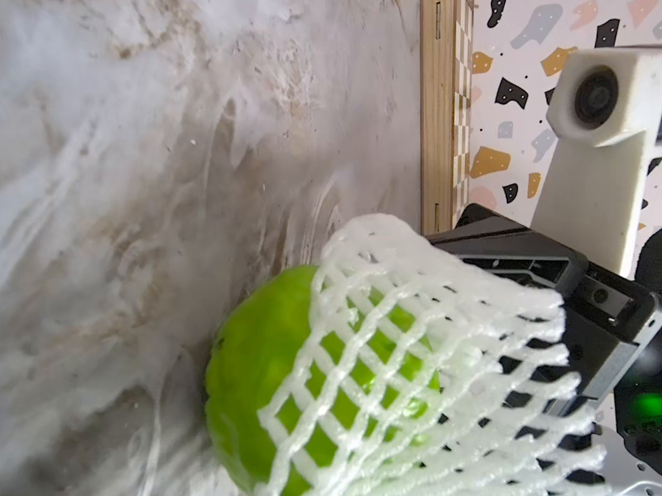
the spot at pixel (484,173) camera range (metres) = 0.631
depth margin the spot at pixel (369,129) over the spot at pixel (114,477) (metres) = 0.175
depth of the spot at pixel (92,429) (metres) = 0.091
